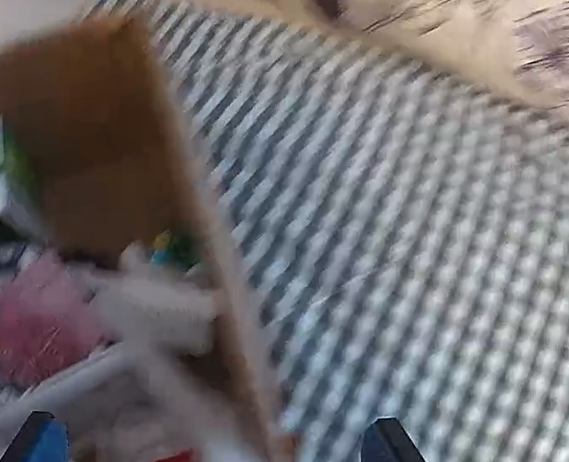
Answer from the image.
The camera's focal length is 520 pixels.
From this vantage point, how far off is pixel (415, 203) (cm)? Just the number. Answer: 37.4
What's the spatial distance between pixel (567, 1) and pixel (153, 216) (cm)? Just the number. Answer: 38.6
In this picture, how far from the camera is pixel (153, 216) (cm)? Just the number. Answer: 36.8
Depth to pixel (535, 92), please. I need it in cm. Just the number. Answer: 36.3
